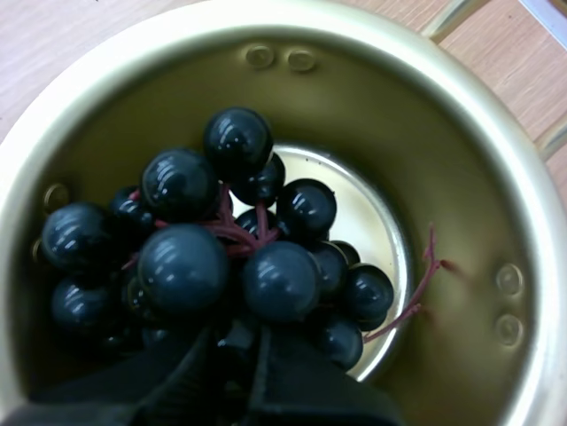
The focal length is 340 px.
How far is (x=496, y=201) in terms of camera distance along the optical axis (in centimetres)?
10.9

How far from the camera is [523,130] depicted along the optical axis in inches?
4.06

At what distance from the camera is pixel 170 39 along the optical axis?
4.03 inches

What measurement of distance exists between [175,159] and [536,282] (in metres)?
0.107

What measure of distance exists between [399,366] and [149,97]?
0.471ft

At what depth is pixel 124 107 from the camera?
106 mm

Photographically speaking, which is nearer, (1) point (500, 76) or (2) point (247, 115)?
(2) point (247, 115)

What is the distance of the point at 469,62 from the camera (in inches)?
7.33

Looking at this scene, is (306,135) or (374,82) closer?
(374,82)

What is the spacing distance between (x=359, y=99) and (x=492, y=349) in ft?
0.313

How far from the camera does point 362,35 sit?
0.346 ft

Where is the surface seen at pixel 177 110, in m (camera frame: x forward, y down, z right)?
(0.118, -0.037, -0.037)

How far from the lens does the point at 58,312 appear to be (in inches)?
3.71

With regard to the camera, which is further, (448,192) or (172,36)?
(448,192)

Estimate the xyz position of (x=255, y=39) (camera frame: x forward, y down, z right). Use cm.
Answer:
(10.8, -5.6, -0.9)

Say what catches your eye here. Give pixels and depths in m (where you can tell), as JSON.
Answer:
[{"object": "pot", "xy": [461, 177], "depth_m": 0.119}, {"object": "reddish stem", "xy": [242, 239]}]

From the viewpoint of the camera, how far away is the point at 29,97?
16.8cm

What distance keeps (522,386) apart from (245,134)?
0.103 metres
